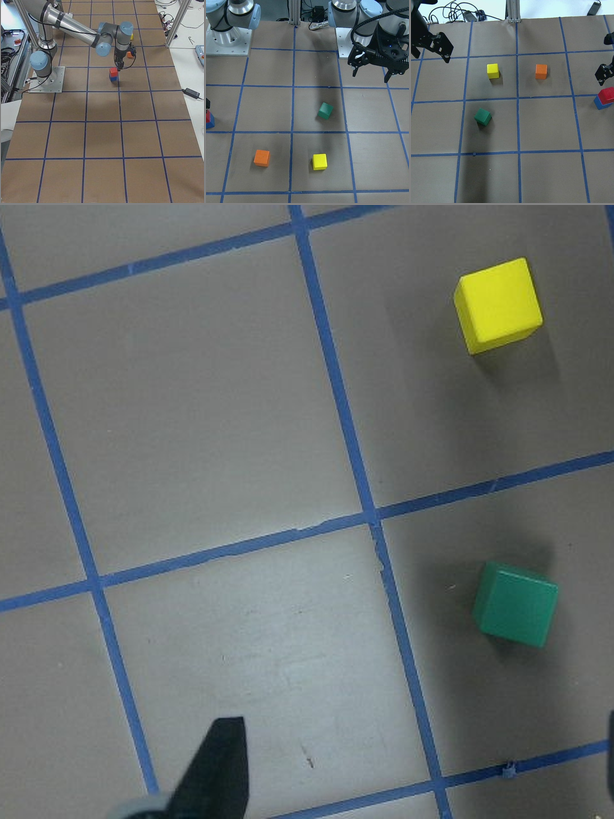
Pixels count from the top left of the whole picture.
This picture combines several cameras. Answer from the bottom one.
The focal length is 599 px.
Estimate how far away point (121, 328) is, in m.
0.47
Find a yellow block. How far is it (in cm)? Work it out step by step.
Pixel: (497, 306)
Edges: (486, 269), (509, 343)
Span in pixels = √((509 - 486)² + (343 - 269)²) = 77 px
Real span ≈ 5.6 cm
Distance = focal length × real span / span in pixels = 599 × 5.6 / 77 = 43.6 cm
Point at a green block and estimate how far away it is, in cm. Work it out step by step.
Pixel: (518, 604)
Edges: (504, 639), (524, 570)
Span in pixels = √((524 - 504)² + (639 - 570)²) = 72 px
Real span ≈ 5.4 cm
Distance = focal length × real span / span in pixels = 599 × 5.4 / 72 = 44.9 cm
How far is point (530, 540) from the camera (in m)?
0.49
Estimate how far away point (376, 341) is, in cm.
47.4
